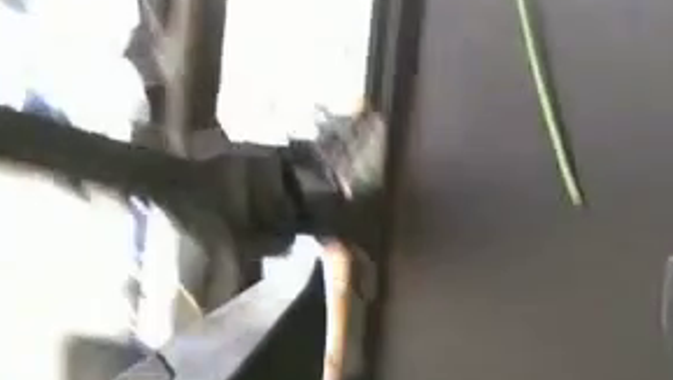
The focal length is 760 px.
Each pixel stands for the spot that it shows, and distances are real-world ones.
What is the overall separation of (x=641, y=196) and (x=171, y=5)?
78.6cm

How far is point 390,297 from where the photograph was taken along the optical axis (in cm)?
65.4

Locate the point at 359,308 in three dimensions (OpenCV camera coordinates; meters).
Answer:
(0.022, 0.102, 0.666)

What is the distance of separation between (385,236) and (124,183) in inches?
8.49

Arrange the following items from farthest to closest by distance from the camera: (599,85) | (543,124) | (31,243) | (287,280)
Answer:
1. (31,243)
2. (543,124)
3. (599,85)
4. (287,280)

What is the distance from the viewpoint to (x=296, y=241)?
2.008 ft

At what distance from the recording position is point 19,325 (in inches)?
132.80

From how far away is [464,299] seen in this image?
0.518 m

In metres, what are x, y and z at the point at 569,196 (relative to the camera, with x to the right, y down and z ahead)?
(0.129, 0.004, 0.408)

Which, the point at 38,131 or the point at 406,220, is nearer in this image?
the point at 38,131

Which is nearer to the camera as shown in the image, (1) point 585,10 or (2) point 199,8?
(1) point 585,10

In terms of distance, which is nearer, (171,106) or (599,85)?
(599,85)

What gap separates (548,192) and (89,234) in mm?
3215

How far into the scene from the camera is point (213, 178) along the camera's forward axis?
22.74 inches

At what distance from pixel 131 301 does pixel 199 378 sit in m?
3.535

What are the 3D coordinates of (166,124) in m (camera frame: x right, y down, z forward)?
(-0.213, -0.085, 1.005)

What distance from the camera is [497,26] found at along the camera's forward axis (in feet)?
1.631

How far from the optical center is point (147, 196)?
560mm

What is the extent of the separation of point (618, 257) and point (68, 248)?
329.5 centimetres

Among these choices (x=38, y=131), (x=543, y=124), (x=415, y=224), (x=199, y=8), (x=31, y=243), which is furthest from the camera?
(x=31, y=243)

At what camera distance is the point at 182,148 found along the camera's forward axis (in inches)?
22.95

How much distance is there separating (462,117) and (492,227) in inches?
3.65

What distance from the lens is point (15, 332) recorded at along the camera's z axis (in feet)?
11.057
